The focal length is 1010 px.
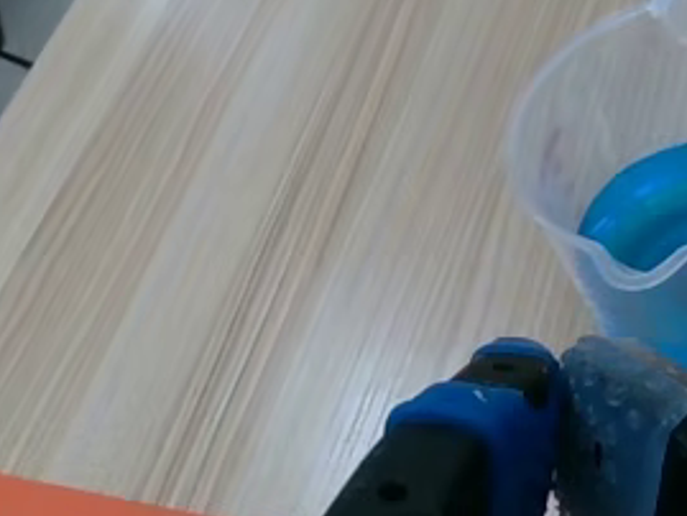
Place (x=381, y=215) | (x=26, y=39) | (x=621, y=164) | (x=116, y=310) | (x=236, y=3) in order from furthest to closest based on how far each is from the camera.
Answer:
(x=26, y=39) → (x=236, y=3) → (x=116, y=310) → (x=381, y=215) → (x=621, y=164)

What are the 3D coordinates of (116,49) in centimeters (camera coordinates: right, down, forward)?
(-11.9, -10.9, 57.1)

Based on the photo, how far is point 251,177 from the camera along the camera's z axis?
0.460 metres

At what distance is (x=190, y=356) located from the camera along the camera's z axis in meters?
0.408

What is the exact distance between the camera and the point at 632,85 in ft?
1.011

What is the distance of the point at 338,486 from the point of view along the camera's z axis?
34.1cm

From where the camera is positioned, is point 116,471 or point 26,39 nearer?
point 116,471

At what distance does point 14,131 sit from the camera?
1.842 feet

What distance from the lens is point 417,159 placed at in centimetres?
42.4

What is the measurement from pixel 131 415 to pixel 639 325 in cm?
20.9

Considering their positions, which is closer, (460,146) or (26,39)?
(460,146)

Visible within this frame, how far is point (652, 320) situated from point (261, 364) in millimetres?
164

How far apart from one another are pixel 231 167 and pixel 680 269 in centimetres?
25.9

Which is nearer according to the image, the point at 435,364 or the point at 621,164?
the point at 621,164

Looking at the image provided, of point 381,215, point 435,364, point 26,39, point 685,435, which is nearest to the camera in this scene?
point 685,435

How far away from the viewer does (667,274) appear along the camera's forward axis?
0.842ft

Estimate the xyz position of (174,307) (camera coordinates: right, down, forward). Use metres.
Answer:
(-0.069, 0.022, 0.428)

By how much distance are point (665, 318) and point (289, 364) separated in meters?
0.157

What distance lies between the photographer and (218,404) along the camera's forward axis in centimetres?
38.6

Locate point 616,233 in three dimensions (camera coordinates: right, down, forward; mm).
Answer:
(89, -8, 323)

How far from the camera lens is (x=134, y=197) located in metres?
0.484

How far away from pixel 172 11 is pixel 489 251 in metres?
0.272

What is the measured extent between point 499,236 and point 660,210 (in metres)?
0.074
